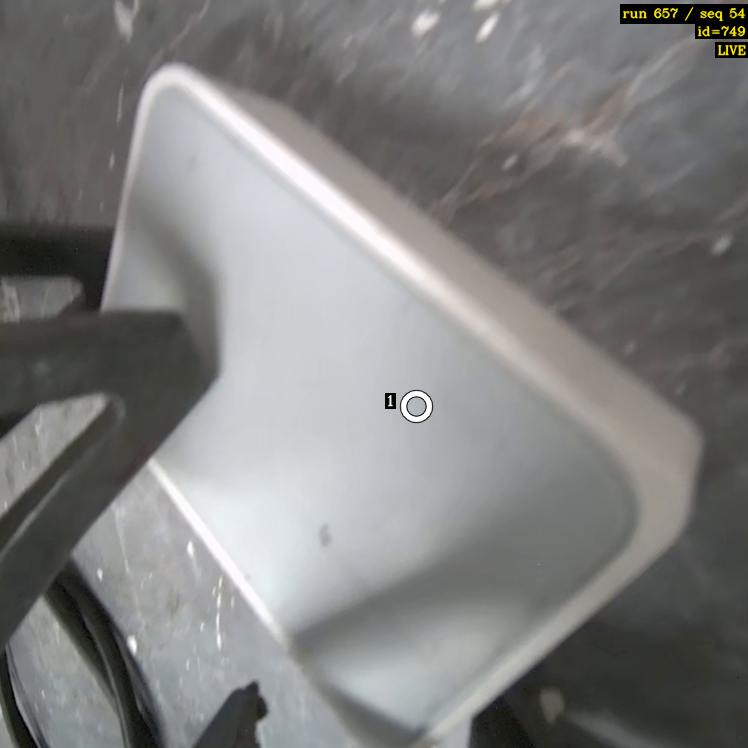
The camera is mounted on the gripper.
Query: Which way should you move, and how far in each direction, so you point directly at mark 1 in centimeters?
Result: That's 0.8 centimeters right and 5.9 centimeters up.
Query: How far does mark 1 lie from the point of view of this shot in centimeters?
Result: The depth is 6.8 centimeters.
